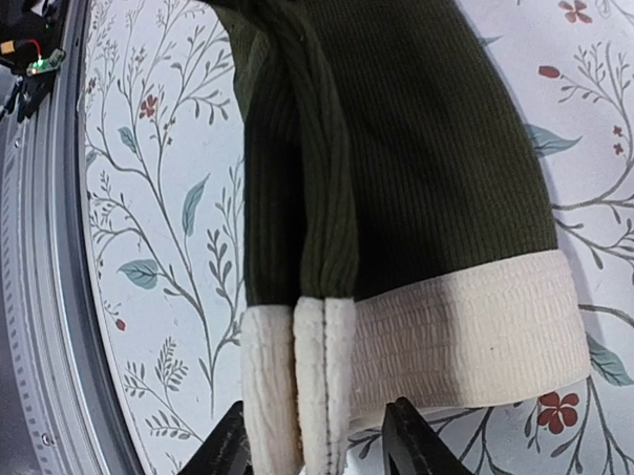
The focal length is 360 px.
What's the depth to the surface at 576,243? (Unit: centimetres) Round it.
~9 cm

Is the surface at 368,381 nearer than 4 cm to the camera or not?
no

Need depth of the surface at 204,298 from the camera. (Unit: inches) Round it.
~6 in

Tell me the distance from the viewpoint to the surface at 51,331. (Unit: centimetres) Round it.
~20 cm

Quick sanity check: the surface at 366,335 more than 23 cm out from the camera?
no

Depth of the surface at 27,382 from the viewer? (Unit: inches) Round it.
~8 in

